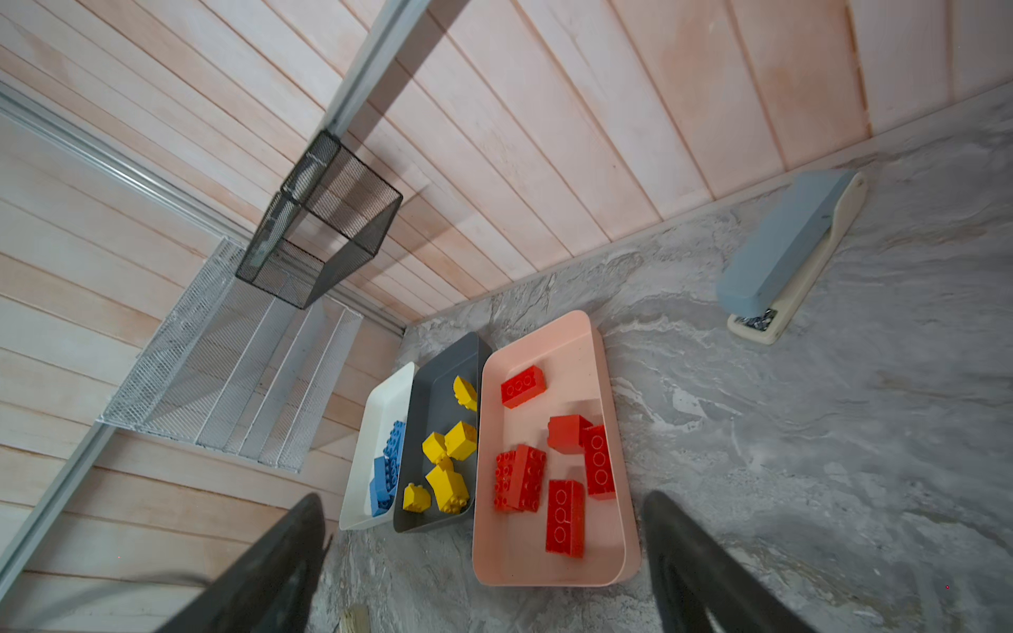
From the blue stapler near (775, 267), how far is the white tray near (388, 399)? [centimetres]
A straight line from the blue stapler near (775, 267) to the white tray near (388, 399) would be 72.8 cm long.

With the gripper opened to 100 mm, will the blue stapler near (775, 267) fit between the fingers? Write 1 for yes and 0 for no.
1

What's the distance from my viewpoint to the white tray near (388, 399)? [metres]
The range from the camera to the white tray near (388, 399) is 0.810 m.

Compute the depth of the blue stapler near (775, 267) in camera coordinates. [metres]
The blue stapler near (775, 267) is at a depth of 0.284 m.

